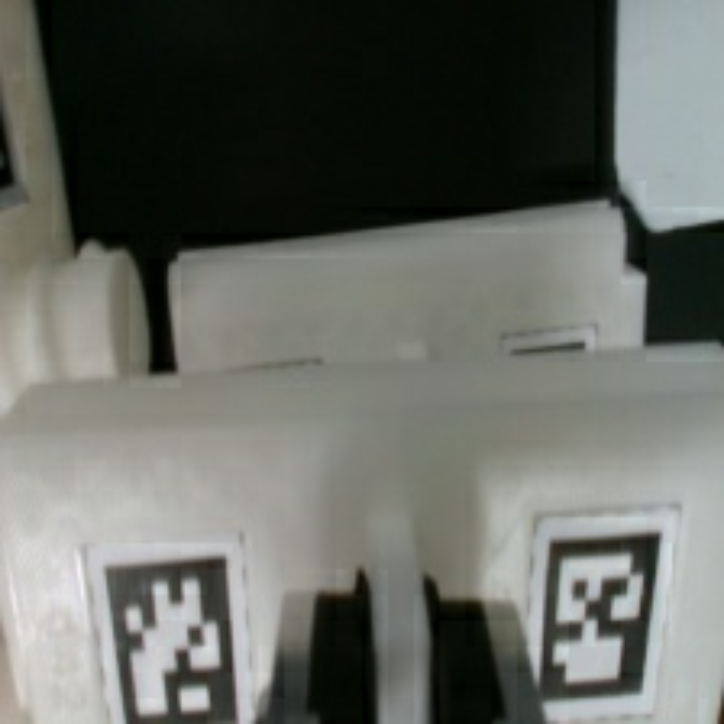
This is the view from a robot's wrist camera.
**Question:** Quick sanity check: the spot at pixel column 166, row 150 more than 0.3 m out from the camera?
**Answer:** Nope.

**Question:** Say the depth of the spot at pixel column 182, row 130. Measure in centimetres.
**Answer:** 13.7

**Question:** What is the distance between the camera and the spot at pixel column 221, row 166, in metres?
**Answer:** 0.139

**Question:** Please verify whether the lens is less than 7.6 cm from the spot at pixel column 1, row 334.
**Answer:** Nope.

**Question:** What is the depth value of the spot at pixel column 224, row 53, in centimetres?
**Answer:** 13.4

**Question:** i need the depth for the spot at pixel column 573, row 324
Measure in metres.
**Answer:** 0.138

